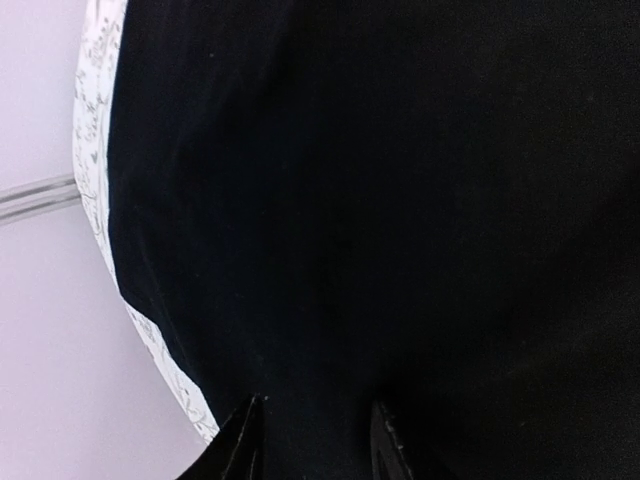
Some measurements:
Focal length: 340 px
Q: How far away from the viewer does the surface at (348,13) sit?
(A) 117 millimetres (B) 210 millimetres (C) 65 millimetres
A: (C) 65 millimetres
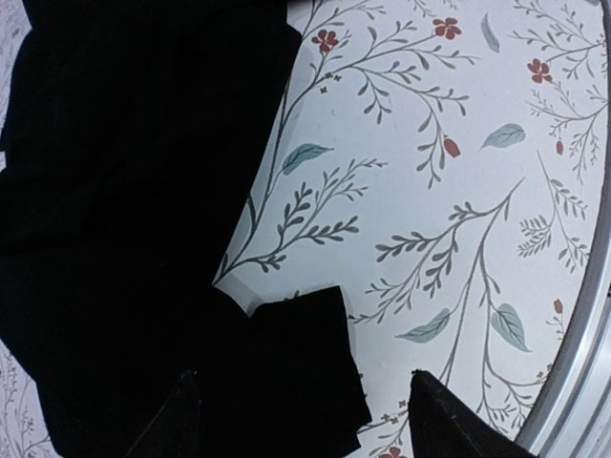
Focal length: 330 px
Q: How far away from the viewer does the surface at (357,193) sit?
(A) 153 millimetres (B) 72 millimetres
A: (A) 153 millimetres
